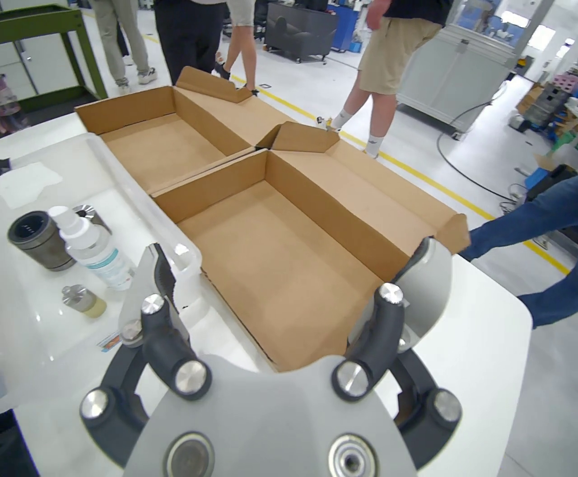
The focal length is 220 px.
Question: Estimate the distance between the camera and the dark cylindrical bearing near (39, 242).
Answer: 243 millimetres

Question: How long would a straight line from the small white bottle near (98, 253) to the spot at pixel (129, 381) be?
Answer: 200 millimetres

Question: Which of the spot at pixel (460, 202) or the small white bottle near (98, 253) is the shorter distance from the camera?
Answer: the small white bottle near (98, 253)

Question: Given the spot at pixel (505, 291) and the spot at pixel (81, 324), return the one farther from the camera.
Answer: the spot at pixel (505, 291)

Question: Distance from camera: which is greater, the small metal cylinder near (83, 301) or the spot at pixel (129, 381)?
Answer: the small metal cylinder near (83, 301)

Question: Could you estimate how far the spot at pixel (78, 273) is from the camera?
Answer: 288 millimetres

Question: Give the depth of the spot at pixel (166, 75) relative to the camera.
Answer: 2164 millimetres

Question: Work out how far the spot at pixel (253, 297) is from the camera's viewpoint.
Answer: 296 millimetres

